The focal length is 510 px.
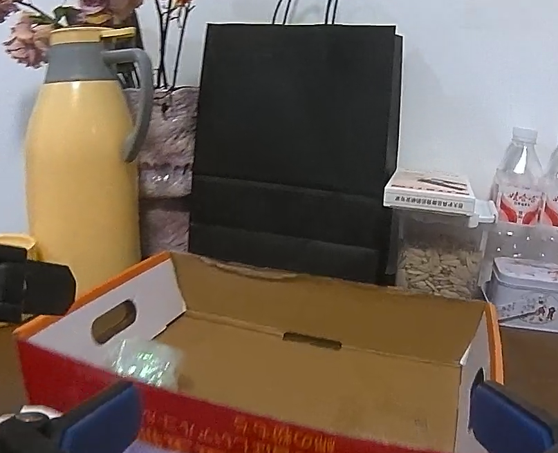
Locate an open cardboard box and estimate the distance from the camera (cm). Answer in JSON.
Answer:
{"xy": [331, 323], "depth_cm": 49.2}

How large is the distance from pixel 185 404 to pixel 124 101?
0.405 m

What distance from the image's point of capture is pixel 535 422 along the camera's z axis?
0.095 metres

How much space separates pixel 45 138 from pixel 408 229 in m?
0.429

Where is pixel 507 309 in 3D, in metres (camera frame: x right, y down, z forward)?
(0.264, 0.093, 0.549)

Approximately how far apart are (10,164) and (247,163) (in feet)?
1.868

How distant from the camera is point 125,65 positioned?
0.608 meters

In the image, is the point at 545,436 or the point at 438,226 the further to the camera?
the point at 438,226

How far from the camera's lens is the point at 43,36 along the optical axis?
1.920 ft

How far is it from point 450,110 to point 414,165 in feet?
0.298

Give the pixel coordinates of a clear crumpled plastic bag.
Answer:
[141, 361]

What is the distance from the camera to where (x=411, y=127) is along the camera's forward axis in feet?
2.223

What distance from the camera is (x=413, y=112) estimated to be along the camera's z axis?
0.673m

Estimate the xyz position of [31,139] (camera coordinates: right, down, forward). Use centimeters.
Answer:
(-28.6, -10.4, 54.3)

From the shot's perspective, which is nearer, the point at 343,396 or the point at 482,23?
the point at 343,396

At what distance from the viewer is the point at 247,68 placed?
0.626m

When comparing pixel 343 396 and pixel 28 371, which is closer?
pixel 28 371

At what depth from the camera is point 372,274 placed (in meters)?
0.614

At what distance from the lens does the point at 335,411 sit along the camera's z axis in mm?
391
